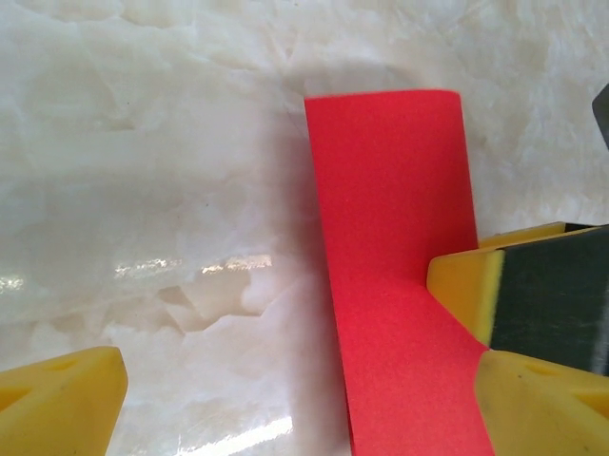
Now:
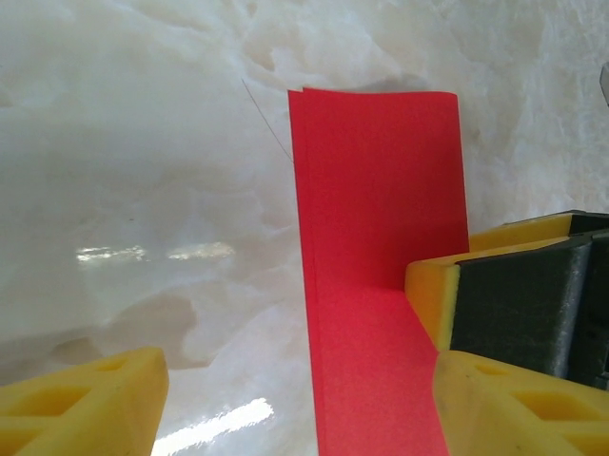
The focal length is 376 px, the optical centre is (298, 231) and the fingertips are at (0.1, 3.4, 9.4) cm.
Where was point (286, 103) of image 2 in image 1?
[305, 109]
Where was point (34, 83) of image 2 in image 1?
[148, 113]
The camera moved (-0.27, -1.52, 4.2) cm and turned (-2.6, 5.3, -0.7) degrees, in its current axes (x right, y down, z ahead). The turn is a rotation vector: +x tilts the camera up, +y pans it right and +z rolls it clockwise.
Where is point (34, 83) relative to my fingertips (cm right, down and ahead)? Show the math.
Match in image 1: (148, 113)
Lens distortion: small
With the camera's turn undone = (148, 113) rotated by (2.6, -5.3, 0.7) degrees = (105, 86)
Parallax in x = 105 − 34 = 71 px
Pixels from centre = 105 − 298 = -193 px
Depth = (focal length × move right − pixels from centre × move ahead) ÷ parallax = (376 × (-0.27) − (-193) × 4.2) ÷ 71 = (-101.52 − (-810.6)) ÷ 71 = 709.08 ÷ 71 = 10.0 cm
Right of the camera = (x − centre x) × depth ÷ focal length = (34 − 298) × 10.0 ÷ 376 = -7.0 cm
Down from the camera = (y − centre y) × depth ÷ focal length = (83 − 231) × 10.0 ÷ 376 = -3.9 cm
Offset = (right, down, depth) − fingertips = (-7.0, -3.9, 10.0) − (0.1, 3.4, 9.4) = (-7.1, -7.3, 0.6) cm
Between the fingers? no
